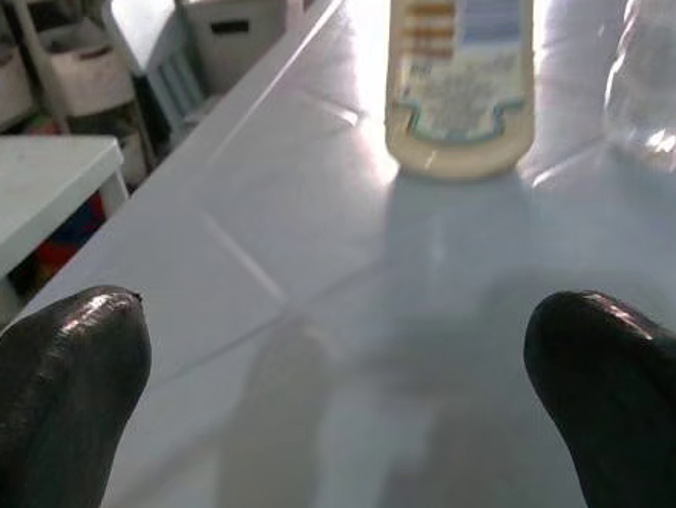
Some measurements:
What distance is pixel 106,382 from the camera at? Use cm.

Somewhere near 8.5 cm.

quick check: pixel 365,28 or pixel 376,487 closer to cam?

Should be pixel 376,487.

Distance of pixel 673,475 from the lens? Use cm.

Somewhere near 7.0 cm.

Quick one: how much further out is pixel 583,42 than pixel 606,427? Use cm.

About 34.5 cm further away.

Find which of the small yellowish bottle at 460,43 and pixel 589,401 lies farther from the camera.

Probably the small yellowish bottle at 460,43.

